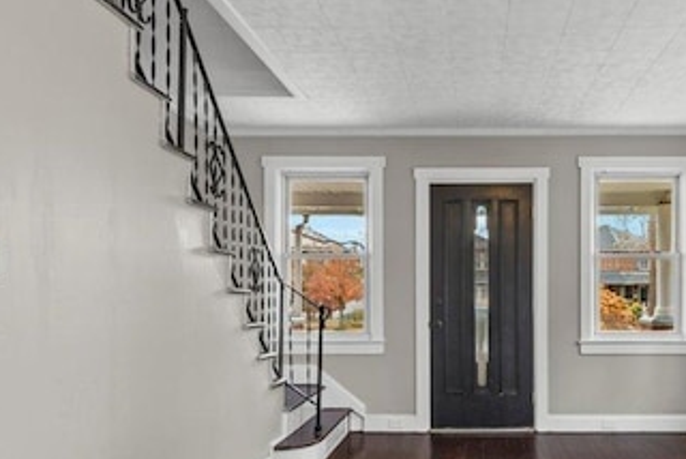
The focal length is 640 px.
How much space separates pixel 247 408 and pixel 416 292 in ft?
6.96

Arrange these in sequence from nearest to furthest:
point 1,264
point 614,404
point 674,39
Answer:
point 1,264
point 674,39
point 614,404

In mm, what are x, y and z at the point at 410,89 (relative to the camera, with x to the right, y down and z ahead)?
(505, -988, 4639)

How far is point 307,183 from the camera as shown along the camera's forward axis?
20.0 feet

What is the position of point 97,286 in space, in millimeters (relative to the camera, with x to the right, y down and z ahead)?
(-883, 224, 2614)

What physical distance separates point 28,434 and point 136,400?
0.63 meters

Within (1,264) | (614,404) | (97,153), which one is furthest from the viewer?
(614,404)

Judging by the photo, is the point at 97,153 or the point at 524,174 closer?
the point at 97,153

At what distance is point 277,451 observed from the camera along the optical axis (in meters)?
4.41

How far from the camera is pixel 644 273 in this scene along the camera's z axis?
540 cm

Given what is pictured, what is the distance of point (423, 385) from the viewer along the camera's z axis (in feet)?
18.4

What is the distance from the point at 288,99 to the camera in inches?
200

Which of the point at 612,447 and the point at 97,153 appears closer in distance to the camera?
the point at 97,153

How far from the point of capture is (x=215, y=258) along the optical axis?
3.72 meters

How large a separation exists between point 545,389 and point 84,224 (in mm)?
4150

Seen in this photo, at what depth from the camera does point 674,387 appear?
514cm

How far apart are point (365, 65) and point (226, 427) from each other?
235cm

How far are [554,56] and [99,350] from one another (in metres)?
2.92

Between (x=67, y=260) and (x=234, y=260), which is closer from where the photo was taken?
(x=67, y=260)

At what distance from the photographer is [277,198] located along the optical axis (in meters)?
6.00

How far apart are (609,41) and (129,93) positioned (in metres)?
2.52

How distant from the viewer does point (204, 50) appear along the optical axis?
4758 mm

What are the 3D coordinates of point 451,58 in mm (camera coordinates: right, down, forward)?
(687, -1046, 3999)
